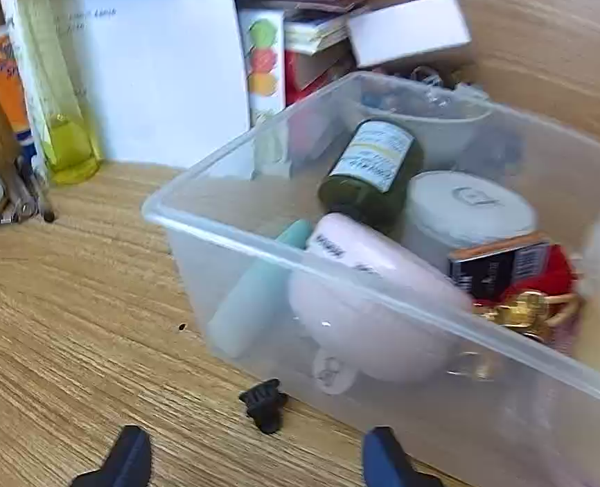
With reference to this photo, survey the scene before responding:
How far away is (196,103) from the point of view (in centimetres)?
26.2

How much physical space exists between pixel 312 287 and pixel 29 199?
0.849ft

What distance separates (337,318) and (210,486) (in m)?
0.077

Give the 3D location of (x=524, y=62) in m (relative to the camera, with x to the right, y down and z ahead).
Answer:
(0.167, -0.142, 0.267)

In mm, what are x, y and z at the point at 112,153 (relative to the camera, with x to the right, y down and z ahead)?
(-147, -78, 316)

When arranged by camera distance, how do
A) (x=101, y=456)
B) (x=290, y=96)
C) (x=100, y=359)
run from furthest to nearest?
(x=290, y=96) → (x=100, y=359) → (x=101, y=456)

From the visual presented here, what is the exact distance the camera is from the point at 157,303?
194 millimetres

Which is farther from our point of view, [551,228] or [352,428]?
[551,228]

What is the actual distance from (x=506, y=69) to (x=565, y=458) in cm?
28.1

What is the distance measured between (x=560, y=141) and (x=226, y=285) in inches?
6.97

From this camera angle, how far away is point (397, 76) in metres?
0.256

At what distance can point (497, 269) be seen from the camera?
0.164 meters

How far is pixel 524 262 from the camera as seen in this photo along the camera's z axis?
16.5 centimetres

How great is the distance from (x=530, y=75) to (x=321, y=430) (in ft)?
0.944

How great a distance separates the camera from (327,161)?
0.713 ft

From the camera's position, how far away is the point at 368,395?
4.78 inches

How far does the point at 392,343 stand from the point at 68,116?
286 millimetres

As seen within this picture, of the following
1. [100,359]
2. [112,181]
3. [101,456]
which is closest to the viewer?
[101,456]

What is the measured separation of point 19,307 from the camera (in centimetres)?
19.4

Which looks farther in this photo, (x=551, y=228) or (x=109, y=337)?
(x=551, y=228)

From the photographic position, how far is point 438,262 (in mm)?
177

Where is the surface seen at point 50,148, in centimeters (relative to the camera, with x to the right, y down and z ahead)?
(-18.1, -7.9, 27.5)

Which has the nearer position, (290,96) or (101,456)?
(101,456)
